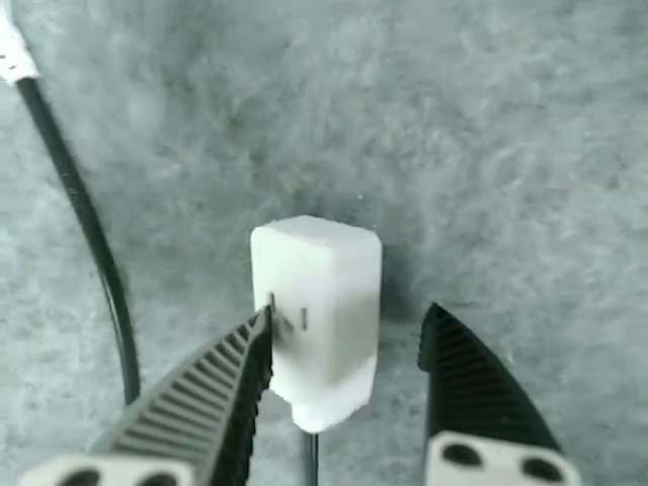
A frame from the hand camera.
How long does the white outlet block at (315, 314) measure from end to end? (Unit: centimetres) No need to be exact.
6
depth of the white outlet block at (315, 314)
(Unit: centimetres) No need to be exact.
11
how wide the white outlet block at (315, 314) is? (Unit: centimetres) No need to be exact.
3
